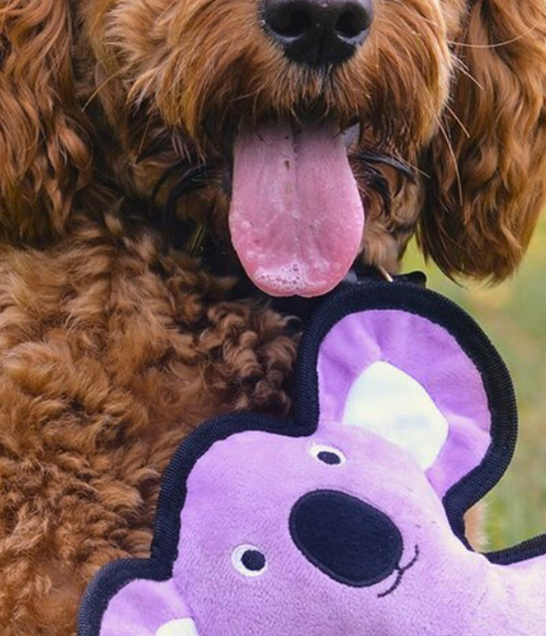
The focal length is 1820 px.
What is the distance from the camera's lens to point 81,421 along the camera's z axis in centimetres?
280

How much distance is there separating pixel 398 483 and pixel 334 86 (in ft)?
2.02

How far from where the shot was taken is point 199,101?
2.79 meters

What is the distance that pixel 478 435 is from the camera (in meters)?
3.02

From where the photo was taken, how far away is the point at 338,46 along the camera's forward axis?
9.01 ft

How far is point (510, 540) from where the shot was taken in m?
4.54

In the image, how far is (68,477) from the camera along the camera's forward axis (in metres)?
2.76

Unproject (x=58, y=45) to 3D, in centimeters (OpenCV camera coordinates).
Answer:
(-36, -46, 301)

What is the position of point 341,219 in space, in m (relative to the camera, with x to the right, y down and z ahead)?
(0.11, -0.16, 2.90)

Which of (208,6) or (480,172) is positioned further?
(480,172)

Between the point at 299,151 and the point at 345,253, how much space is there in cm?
18

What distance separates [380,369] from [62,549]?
591 millimetres

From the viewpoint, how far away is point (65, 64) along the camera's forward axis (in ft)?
9.90

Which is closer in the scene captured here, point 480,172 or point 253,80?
point 253,80

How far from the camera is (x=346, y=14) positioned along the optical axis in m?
2.72

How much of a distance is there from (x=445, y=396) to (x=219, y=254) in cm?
44

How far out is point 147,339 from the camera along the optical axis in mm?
2882

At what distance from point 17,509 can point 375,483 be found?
1.79 ft

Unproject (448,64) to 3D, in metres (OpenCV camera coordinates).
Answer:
(0.29, -0.42, 2.98)

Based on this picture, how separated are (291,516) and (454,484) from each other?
0.38 m
